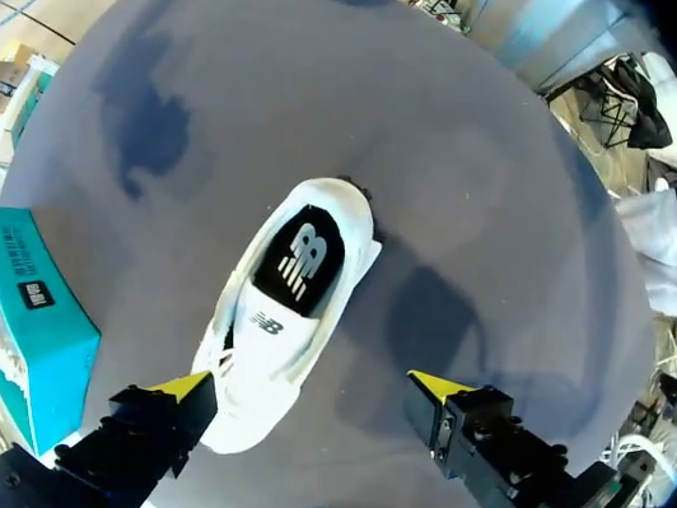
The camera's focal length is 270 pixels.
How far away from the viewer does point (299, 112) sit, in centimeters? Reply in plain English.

About 26 centimetres from the camera.

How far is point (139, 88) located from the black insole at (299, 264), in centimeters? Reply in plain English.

About 36 centimetres, straight-line.

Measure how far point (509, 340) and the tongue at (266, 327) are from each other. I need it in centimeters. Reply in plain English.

The distance is about 27 centimetres.

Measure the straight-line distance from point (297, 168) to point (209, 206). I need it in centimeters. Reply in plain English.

They're about 10 centimetres apart.

